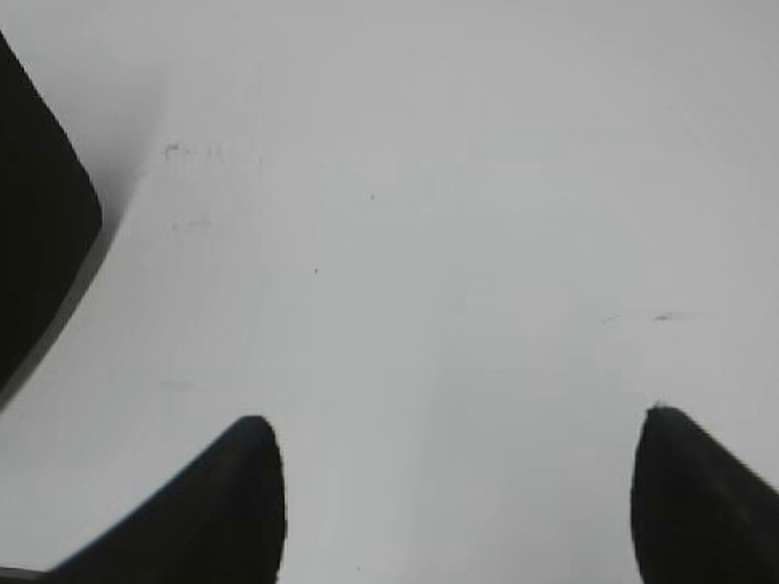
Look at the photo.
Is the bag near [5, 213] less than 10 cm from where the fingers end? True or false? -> false
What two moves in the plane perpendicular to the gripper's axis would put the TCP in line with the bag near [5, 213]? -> left by 18.7 cm / down by 2.6 cm
